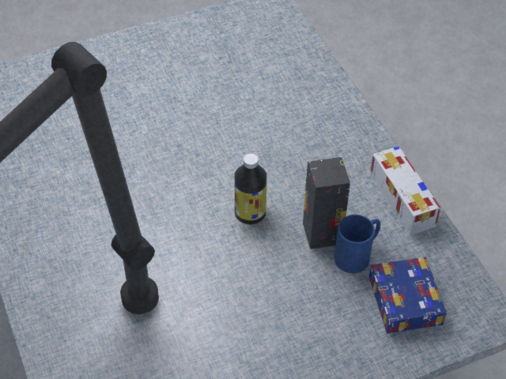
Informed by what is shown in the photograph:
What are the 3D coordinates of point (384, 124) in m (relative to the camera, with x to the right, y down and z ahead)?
(0.448, -0.222, 3.312)

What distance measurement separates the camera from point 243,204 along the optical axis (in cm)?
208.5

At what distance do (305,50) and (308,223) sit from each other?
0.61 m

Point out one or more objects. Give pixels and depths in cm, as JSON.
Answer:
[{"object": "bottle", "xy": [250, 191], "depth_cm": 204.6}, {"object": "box", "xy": [325, 200], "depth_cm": 197.2}]

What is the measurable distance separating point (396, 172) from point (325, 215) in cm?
23.2

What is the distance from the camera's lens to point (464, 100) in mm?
3388

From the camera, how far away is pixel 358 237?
2070 mm

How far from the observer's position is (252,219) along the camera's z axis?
212.1 cm

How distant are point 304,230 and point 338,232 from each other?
145 mm

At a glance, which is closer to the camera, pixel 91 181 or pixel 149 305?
pixel 149 305

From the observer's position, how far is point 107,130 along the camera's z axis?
5.149ft

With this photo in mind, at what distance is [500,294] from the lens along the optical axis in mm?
2021

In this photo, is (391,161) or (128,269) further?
(391,161)

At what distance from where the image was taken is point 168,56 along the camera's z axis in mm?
2478

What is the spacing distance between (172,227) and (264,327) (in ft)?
1.06

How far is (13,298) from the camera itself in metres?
2.00

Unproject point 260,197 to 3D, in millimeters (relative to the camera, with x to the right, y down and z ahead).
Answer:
(16, 16, 2072)

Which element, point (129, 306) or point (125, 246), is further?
point (129, 306)
